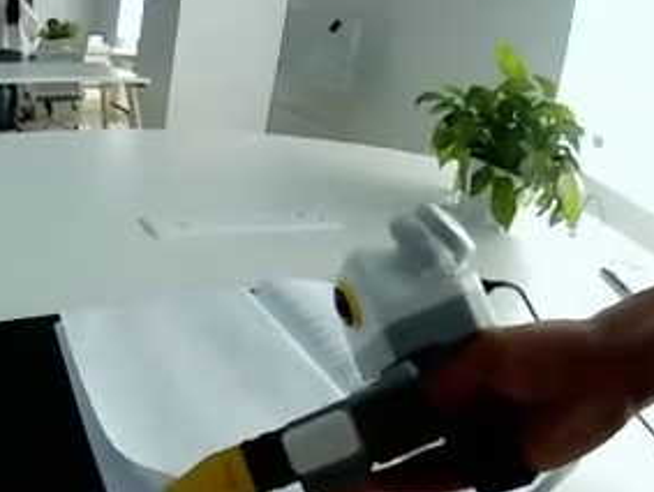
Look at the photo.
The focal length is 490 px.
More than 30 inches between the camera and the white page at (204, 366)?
no
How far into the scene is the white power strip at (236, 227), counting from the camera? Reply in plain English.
The white power strip at (236, 227) is at a depth of 24.8 inches.
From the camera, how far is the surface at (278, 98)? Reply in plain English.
The distance between the lens and the surface at (278, 98) is 153.1 inches.
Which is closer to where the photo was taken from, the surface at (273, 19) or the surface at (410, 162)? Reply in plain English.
In this photo, of the surface at (273, 19) and the surface at (410, 162), the one closer to the camera is the surface at (410, 162).
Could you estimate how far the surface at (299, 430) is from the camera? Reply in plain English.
In camera coordinates, the surface at (299, 430) has a depth of 7.8 inches.
